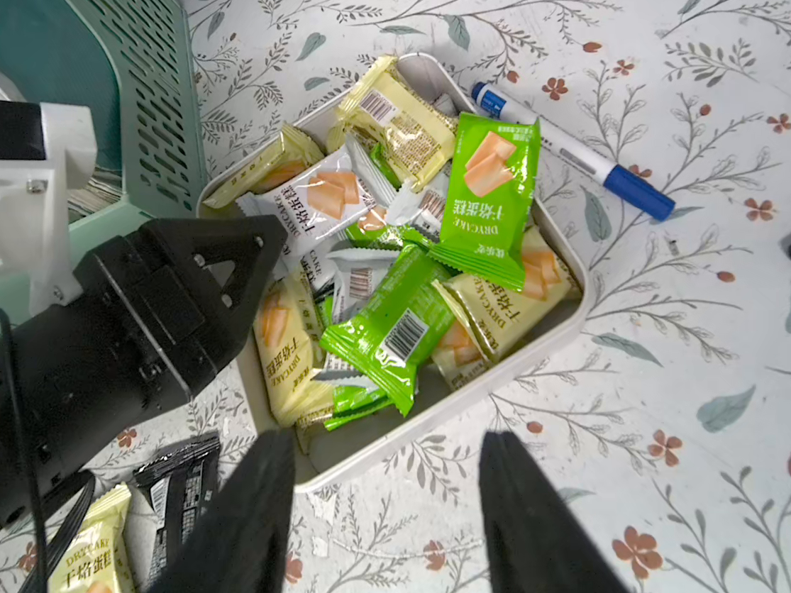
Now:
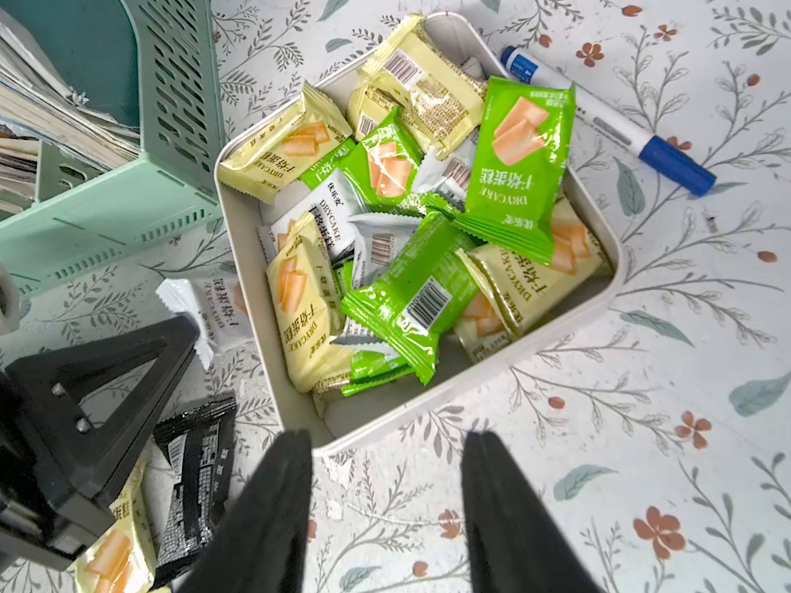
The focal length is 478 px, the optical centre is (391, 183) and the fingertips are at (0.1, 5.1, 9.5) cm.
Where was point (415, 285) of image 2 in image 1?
[392, 318]
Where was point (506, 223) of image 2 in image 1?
[479, 252]
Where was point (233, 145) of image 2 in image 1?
[215, 183]
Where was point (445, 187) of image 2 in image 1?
[421, 219]
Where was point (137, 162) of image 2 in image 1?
[119, 204]
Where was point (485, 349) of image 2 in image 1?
[463, 377]
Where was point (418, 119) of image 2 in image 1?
[394, 154]
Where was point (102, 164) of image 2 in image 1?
[84, 208]
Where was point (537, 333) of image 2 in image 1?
[513, 358]
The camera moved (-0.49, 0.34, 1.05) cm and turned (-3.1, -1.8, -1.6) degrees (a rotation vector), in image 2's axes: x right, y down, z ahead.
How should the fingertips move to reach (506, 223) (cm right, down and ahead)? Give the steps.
Same point in image 1: (479, 252)
Lens distortion: small
Corrected for the turn = (479, 252) rotated by (3.1, 1.8, 1.6) degrees = (492, 229)
Shift in x = 492 - 506 = -14 px
Pixels from centre = 492 - 391 = 101 px
Depth = (focal length × move right - pixels from centre × move ahead) / shift = (478 × (-0.49) - 101 × 1.05) / (-14) = (-234.22 - 106.05) / (-14) = -340.27 / (-14) = 24.3 cm
Right of the camera = (x - centre x) × depth / focal length = (506 - 391) × 24.3 / 478 = 5.8 cm
Down from the camera = (y - centre y) × depth / focal length = (223 - 183) × 24.3 / 478 = 2.0 cm
From the fingertips = (right, down, depth) - fingertips = (5.8, 2.0, 24.3) - (0.1, 5.1, 9.5) = (5.7, -3.1, 14.8) cm
Between the fingers? no
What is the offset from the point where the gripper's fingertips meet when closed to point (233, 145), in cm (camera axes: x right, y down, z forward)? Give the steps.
Same point in image 1: (215, 183)
Lens distortion: small
Corrected for the turn = (215, 183) rotated by (3.1, 1.8, 1.6) degrees = (232, 153)
Shift in y = 153 - 145 = 8 px, too small to triangulate
Depth by eye ≈ 31.1 cm
Right of the camera ≈ -10.2 cm
Down from the camera ≈ -2.3 cm
From the fingertips = (right, down, depth) - fingertips = (-10.2, -2.3, 31.1) - (0.1, 5.1, 9.5) = (-10.3, -7.4, 21.6) cm
Between the fingers? no
